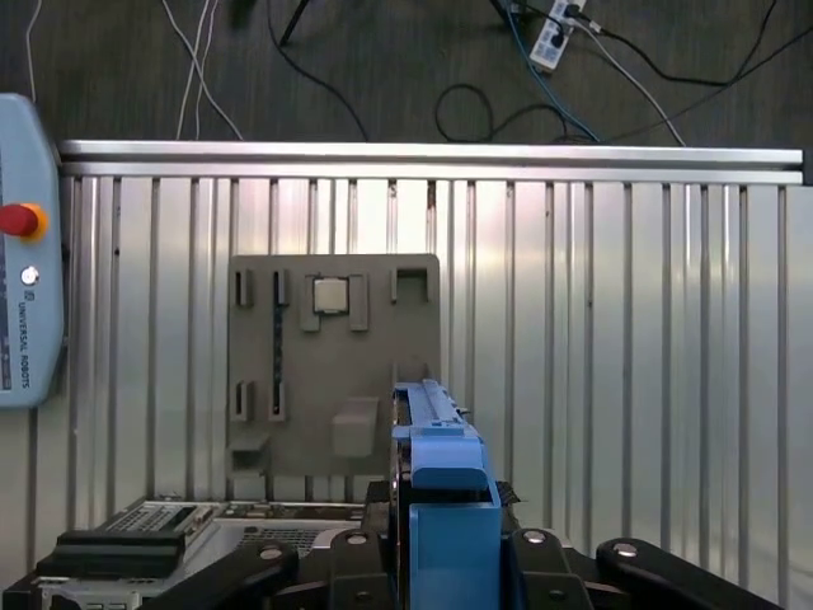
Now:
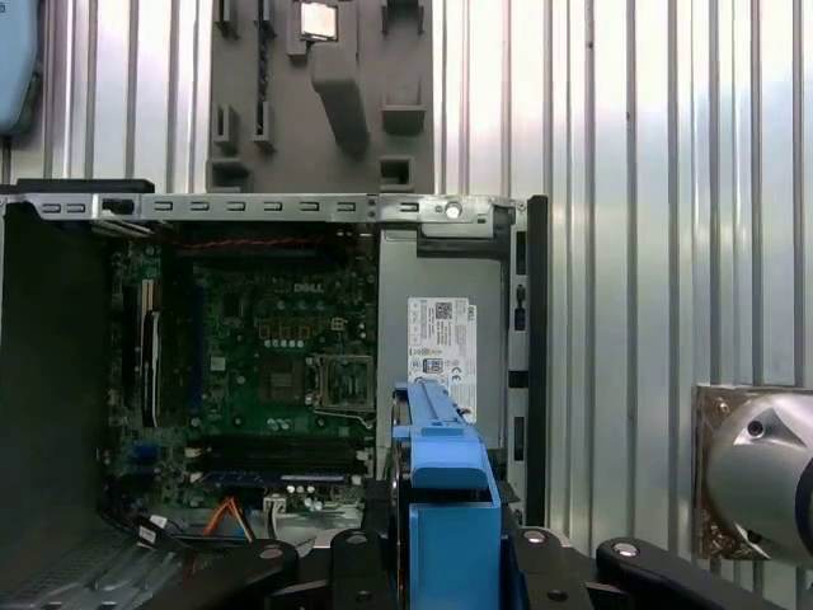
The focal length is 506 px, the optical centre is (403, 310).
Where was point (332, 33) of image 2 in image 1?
[343, 306]
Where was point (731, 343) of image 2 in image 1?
hidden
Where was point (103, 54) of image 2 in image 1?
[123, 323]
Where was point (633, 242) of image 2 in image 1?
[632, 494]
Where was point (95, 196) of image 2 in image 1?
[140, 602]
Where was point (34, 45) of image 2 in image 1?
[61, 333]
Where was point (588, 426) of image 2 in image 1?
out of view
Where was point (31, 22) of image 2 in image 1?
[57, 314]
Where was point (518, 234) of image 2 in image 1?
out of view
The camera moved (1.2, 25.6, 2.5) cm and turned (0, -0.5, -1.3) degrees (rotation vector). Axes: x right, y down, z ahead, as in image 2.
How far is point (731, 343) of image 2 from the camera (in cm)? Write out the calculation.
Match in image 1: hidden, so can't triangulate
Estimated depth ≈ 47.3 cm
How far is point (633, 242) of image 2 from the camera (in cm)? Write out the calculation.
Match in image 1: (632, 494)
Lens distortion: small
Without the rotation = (632, 494) rotated by (0, 0.5, 1.3) degrees = (633, 500)
Parallax in y = 500 - 242 = 258 px
Pixels from centre = 500 - 310 = 190 px
Depth = (focal length * move down - pixels from centre * move ahead) / parallax = (506 * 25.6 - 190 * 2.5) / 258 = (12953.6 - 475) / 258 = 12478.6 / 258 = 48.4 cm
